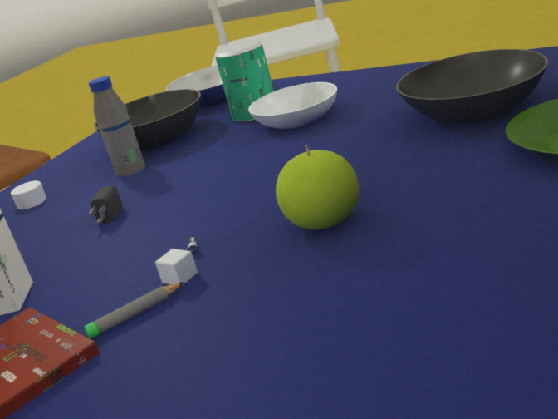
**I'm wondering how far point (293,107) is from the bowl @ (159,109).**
0.240 m

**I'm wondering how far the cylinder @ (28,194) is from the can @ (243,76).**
0.350 m

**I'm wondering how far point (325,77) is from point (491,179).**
0.547 m

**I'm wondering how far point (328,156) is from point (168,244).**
0.206 m

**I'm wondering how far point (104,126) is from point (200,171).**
0.153 m

